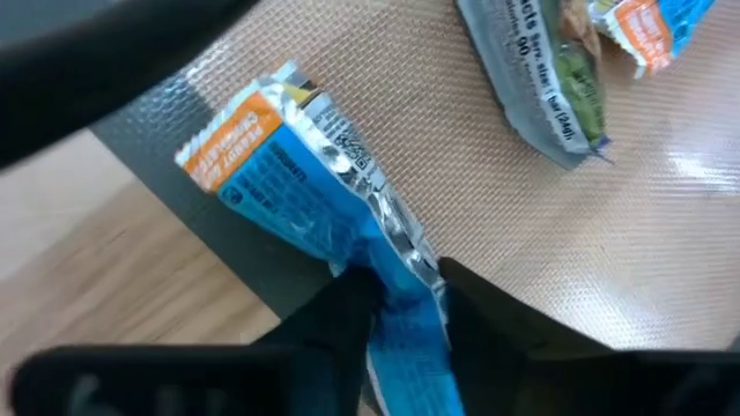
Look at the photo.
Is the spot at [616, 156] set back farther from the camera than the blue bar seen at [303, 197]?
Yep
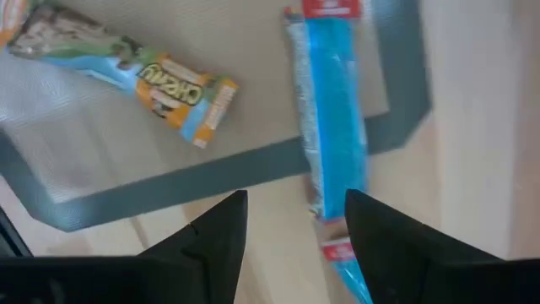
Is the tan-orange bar seen at [126, 62] set back farther from the camera than the spot at [337, 274]?
Nope
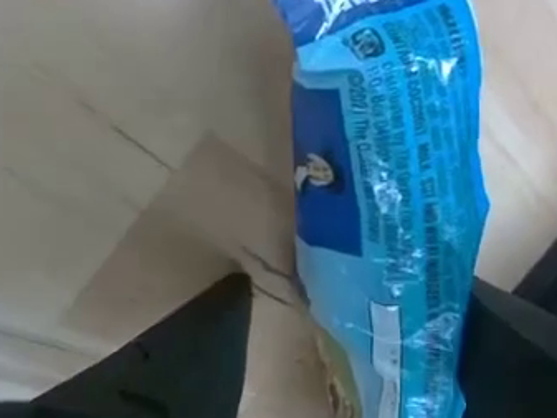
Is the spot at [453, 367] set back farther from the camera than the spot at [367, 5]?
Yep
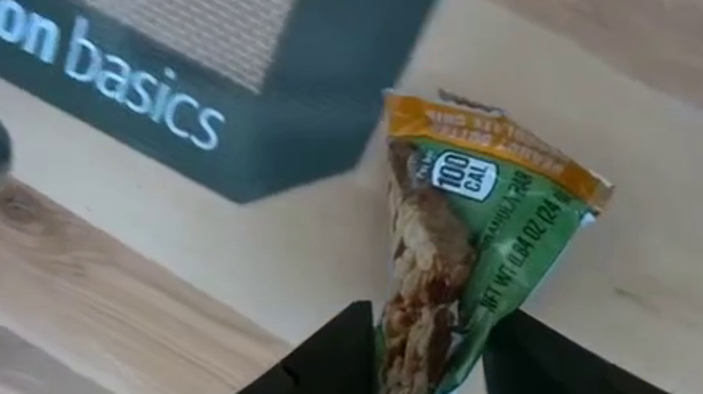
Is the wrapper seen at [419, 350] set back farther from the camera than the spot at [344, 34]?
Nope
